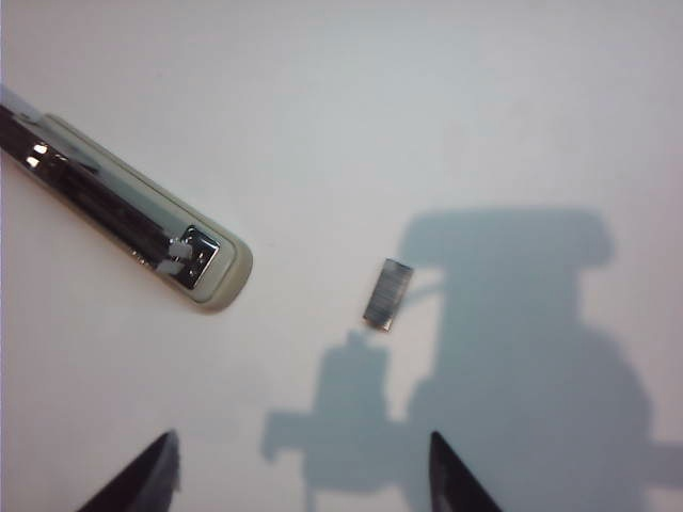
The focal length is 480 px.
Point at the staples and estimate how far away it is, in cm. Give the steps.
Location: (386, 296)
Edge pixels: (373, 329), (400, 264)
Apparent span = √((400 - 373)² + (329 - 264)²) = 70 px
Physical span ≈ 3.2 cm
Depth = focal length × physical span / apparent span = 480 × 3.2 / 70 = 21.9 cm
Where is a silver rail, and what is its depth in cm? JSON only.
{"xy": [108, 208], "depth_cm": 22.8}
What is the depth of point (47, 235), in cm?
27.4
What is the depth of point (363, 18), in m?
0.242
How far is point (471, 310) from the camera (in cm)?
20.7
